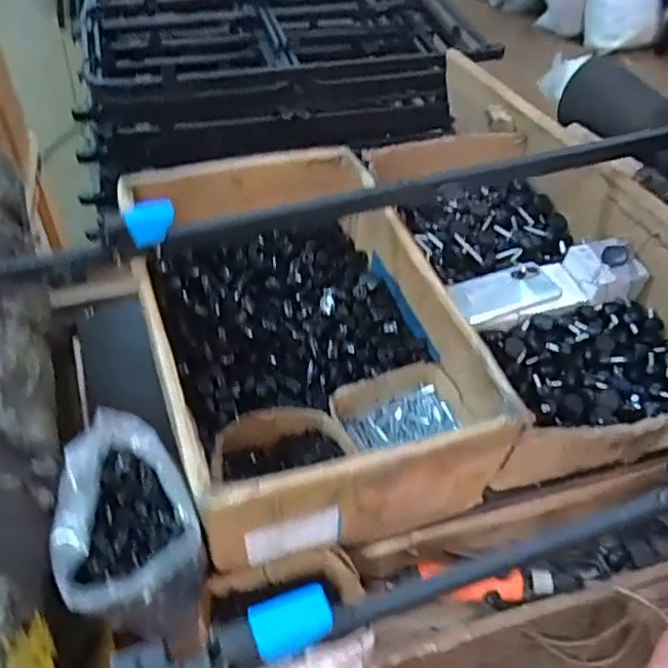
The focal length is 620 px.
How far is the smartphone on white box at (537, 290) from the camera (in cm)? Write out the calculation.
Opposite edges: (456, 306), (643, 265)
Physical size ≈ 26.9 cm
Apparent size = sqrt((643 - 456)^2 + (306 - 265)^2) = 191 px
Depth = focal length * physical size / apparent size = 620 * 26.9 / 191 = 87.3 cm
